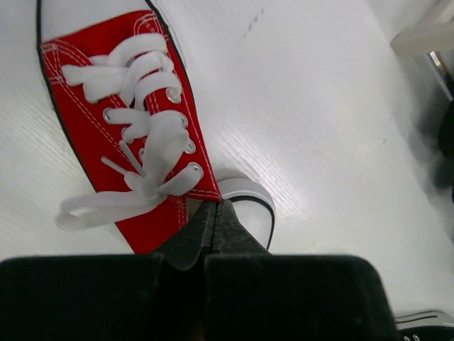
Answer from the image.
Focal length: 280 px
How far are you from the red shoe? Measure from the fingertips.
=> Around 9.2 cm, I'd say.
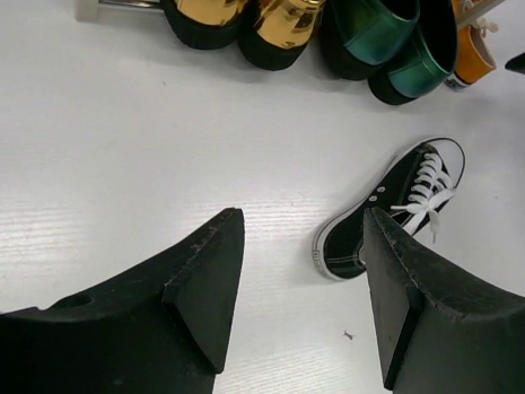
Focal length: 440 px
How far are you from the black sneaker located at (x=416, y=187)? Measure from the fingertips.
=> Around 34.4 cm, I'd say.
